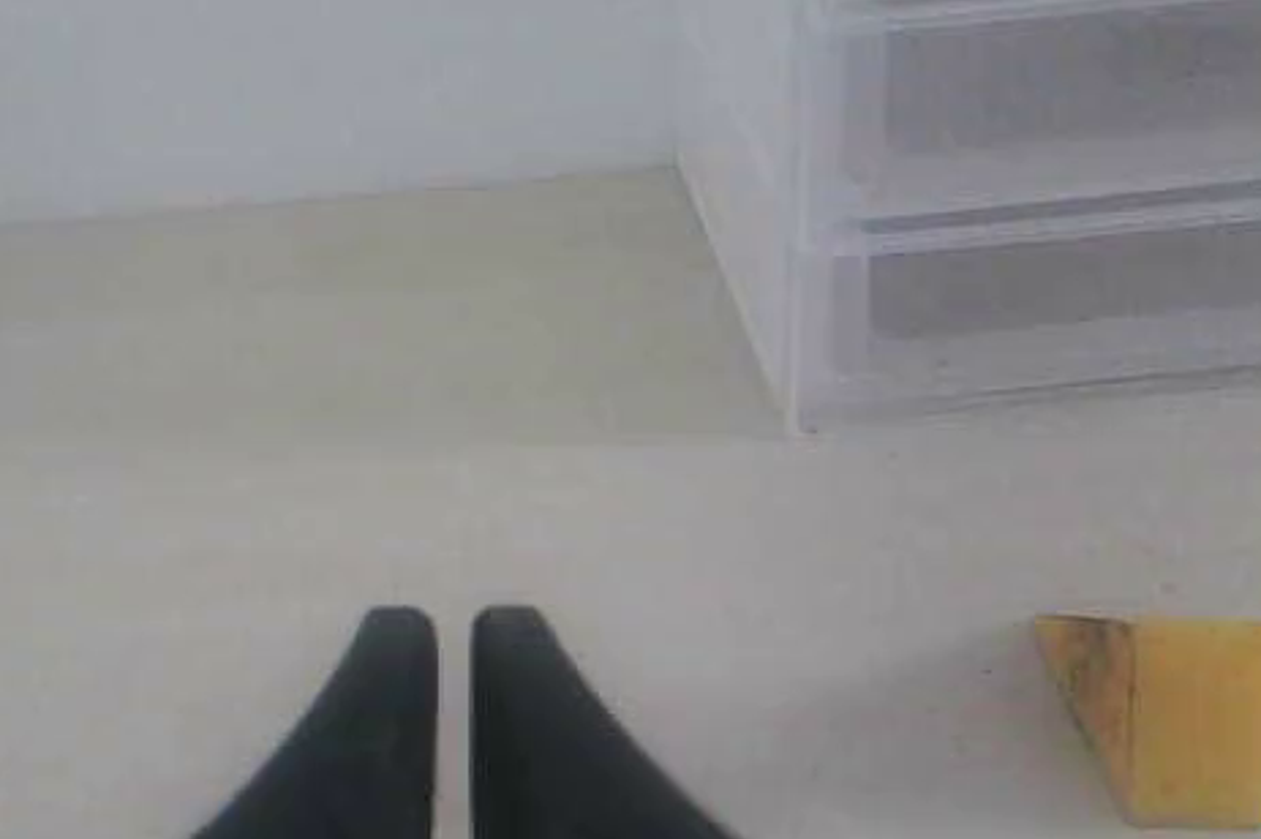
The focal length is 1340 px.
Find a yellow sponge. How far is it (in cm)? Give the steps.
Location: (1180, 698)
Edges: (1155, 823), (1161, 618)
Span in the image = sqrt((1161 - 1155)**2 + (823 - 618)**2) = 205 px
Real span ~ 5.0 cm
Distance = focal length * real span / span in the image = 1340 * 5.0 / 205 = 32.7 cm
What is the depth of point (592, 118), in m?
0.669
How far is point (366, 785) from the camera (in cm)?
8.2
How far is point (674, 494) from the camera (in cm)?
45.2
